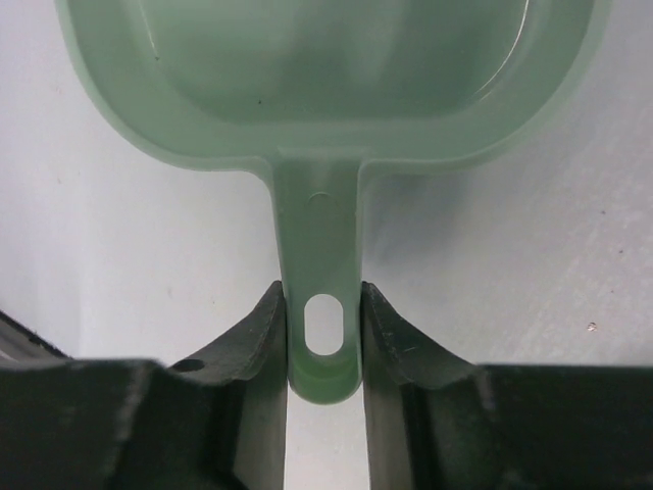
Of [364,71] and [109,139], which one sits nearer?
[364,71]

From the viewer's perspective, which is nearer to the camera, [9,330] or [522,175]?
[522,175]

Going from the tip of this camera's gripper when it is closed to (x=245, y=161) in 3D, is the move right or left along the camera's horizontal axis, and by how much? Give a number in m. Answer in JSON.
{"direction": "left", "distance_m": 0.024}

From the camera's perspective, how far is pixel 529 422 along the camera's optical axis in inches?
1.25

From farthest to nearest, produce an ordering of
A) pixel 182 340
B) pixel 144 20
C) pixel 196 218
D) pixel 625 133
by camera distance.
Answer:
1. pixel 182 340
2. pixel 196 218
3. pixel 144 20
4. pixel 625 133

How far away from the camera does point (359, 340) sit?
0.429 ft

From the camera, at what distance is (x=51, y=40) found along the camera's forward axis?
0.611ft

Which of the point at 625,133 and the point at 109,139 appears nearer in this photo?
the point at 625,133

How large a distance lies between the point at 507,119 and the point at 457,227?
3.9 centimetres

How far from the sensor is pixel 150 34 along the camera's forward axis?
0.14 m

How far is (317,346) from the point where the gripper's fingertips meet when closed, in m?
0.04

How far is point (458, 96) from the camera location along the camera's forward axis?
12.9 centimetres

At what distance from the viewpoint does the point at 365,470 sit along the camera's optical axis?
0.20 metres

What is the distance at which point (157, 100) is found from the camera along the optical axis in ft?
0.44

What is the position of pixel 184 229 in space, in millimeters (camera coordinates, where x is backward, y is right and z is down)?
(-192, -71, -9)

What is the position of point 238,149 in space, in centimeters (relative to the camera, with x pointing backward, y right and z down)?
(-12.3, -2.9, -3.0)

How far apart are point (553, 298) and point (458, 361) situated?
77 mm

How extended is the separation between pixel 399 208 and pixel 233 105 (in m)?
0.07

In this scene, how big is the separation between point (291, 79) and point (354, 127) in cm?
2.8

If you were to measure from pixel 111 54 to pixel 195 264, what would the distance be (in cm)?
9.9

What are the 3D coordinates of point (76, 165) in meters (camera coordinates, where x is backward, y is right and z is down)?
(-0.206, -0.133, -0.043)

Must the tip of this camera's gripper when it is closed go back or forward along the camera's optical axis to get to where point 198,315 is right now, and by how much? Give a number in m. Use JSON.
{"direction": "forward", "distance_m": 0.057}

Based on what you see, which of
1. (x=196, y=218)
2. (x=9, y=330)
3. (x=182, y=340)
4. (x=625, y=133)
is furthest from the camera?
(x=9, y=330)

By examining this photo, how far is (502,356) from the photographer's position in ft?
0.49

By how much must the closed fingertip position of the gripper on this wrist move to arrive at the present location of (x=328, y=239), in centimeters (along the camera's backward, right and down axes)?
(2.9, 0.0, -1.9)

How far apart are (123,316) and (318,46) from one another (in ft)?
0.61

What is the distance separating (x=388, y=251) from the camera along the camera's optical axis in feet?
0.51
